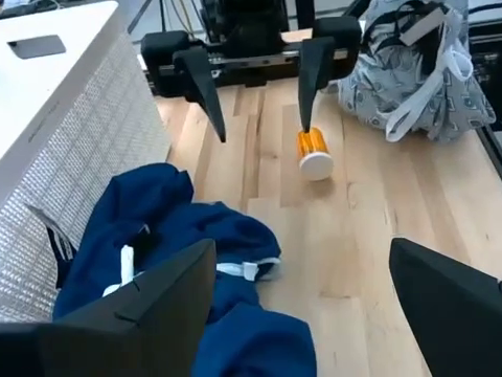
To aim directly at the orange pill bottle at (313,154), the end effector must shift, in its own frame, down.
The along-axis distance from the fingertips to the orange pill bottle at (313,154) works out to 33.4 cm.
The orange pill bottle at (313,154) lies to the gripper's right.
